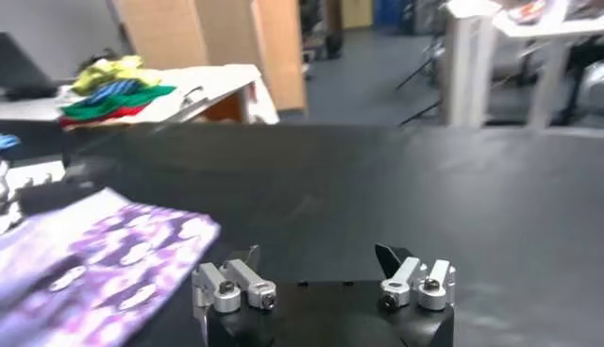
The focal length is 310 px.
**Let me know the depth of point [470, 260]. (in mm) Roughly is fine. Format: JSON**
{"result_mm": 270}

**Depth of point [133, 161] from the viewer in mm? Roughly is fine. Format: JSON**
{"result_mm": 586}

**Which one's nearer, point [312, 212] or point [198, 46]? Format: JSON**
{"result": "point [312, 212]"}

**Range to point [472, 90] in mm? Roughly is fine. Format: JSON**
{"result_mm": 1144}

